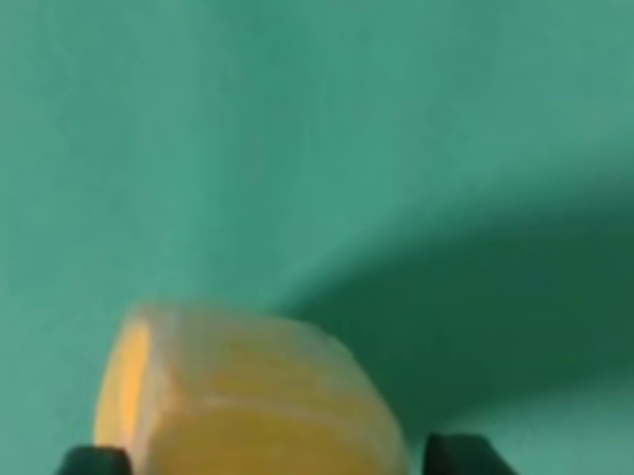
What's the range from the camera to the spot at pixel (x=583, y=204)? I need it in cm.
19.9
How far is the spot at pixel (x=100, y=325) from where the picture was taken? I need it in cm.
23.9
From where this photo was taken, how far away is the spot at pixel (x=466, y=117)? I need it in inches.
8.1
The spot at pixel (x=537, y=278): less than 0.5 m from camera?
yep
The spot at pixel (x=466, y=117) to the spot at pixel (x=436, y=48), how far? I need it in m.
0.013
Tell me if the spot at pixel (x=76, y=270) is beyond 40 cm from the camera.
nope
